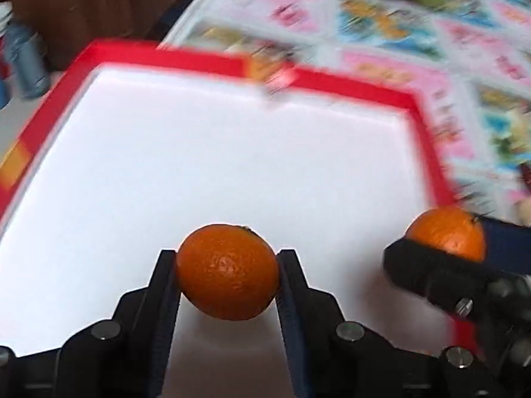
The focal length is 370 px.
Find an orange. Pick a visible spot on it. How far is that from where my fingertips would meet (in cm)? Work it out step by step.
Where the fingertips would meet: at (224, 265), depth ≈ 13.1 cm
Orange: at (227, 270), depth ≈ 10.2 cm
Forward = object depth − fingertip depth = 10.2 − 13.1 = -2.9 cm
Right of the fingertips ≈ 0.1 cm
Down from the fingertips ≈ -0.6 cm
Straight-line distance = √(forward² + right² + down²) = √((-2.9)² + 0.1² + (-0.6)²) = 3.0 cm
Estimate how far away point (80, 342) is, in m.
0.07
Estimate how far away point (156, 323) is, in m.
0.08
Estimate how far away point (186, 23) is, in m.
0.35
